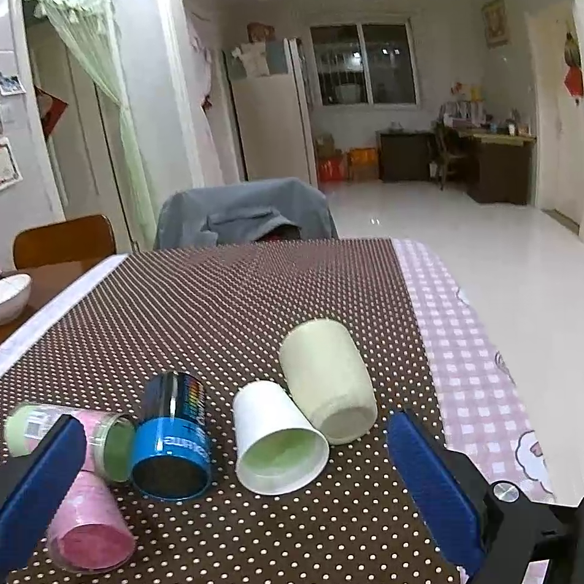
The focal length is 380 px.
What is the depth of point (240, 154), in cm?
367.3
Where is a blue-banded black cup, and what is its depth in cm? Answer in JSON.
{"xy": [172, 440], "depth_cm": 28.0}
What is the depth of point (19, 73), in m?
1.235
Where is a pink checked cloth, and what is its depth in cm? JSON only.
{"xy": [467, 348], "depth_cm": 39.6}
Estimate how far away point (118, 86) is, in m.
2.023
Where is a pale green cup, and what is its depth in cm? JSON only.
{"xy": [326, 381], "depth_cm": 30.9}
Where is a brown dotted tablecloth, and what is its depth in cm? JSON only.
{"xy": [234, 575], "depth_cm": 22.7}
